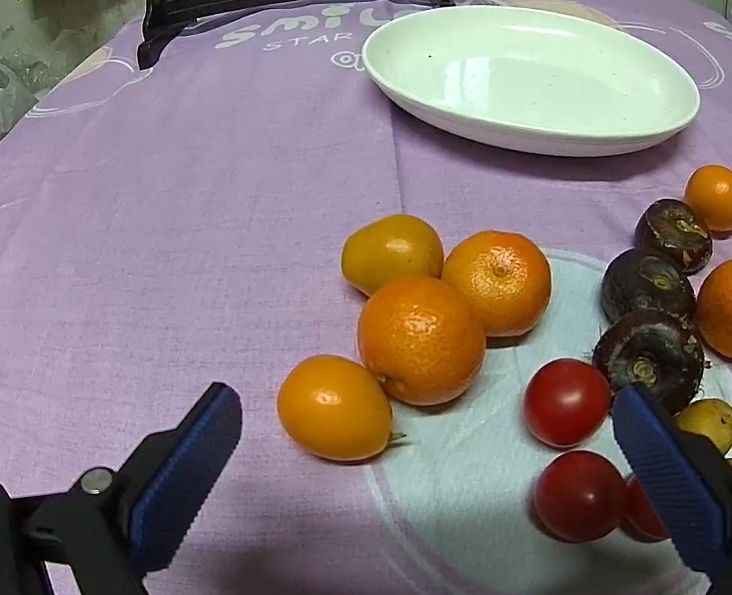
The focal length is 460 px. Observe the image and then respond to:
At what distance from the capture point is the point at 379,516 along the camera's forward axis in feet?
0.463

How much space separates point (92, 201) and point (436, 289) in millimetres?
240

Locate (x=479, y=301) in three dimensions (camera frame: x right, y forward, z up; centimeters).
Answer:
(4.1, 16.3, -0.2)

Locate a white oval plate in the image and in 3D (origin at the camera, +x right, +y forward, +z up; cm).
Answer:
[663, 131], at (16.8, 20.8, 9.3)

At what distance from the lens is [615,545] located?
121 millimetres

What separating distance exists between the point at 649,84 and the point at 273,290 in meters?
0.334

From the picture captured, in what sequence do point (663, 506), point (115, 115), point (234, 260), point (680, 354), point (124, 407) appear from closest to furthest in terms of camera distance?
point (663, 506) → point (680, 354) → point (124, 407) → point (234, 260) → point (115, 115)

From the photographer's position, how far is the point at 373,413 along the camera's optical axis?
0.142m

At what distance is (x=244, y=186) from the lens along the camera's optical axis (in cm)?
25.6

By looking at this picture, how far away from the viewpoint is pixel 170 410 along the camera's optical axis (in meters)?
0.171

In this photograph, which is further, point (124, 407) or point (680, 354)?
point (124, 407)

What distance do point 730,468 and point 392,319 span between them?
0.349 feet

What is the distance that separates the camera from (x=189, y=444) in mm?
88

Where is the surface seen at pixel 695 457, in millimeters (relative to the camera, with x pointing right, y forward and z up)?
(64, 70, -34)

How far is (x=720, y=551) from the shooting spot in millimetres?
52

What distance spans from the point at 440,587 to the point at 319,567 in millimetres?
39

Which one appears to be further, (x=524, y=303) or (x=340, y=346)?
(x=340, y=346)

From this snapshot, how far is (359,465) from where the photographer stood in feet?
0.503
